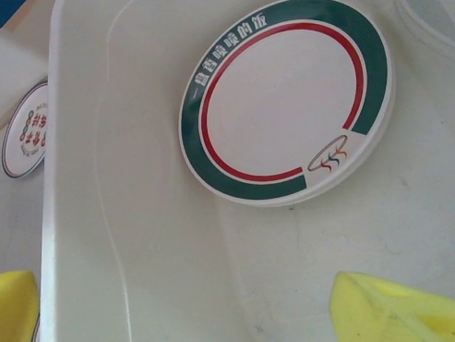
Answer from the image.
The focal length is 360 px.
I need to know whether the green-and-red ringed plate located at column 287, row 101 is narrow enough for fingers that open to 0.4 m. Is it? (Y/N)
Y
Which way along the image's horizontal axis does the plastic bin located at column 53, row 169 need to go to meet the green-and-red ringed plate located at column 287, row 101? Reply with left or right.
right
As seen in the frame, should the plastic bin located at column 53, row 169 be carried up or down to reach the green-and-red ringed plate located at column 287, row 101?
up
